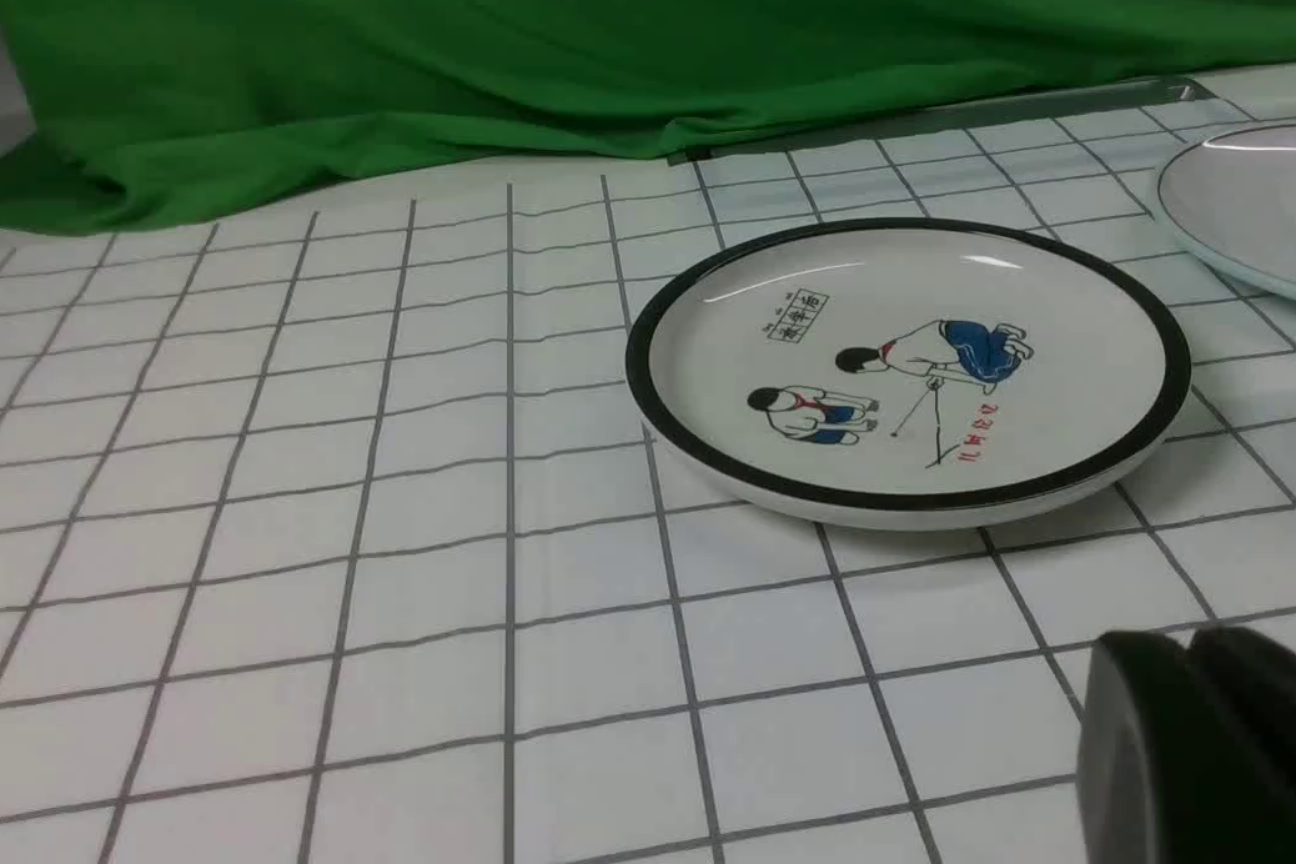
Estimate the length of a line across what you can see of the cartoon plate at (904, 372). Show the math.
Actual size ~ 17.9 cm
Edges: (627, 373), (1189, 373)
Size in the image = 1189 - 627 = 562 px
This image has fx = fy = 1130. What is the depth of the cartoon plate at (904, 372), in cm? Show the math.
Depth = focal length * actual size / size in the image = 1130 * 17.9 / 562 = 36.0 cm
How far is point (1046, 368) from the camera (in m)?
0.393
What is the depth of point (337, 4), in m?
0.555
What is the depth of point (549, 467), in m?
0.374
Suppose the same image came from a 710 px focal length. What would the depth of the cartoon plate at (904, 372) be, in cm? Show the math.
Depth = focal length * actual size / size in the image = 710 * 17.9 / 562 = 22.6 cm
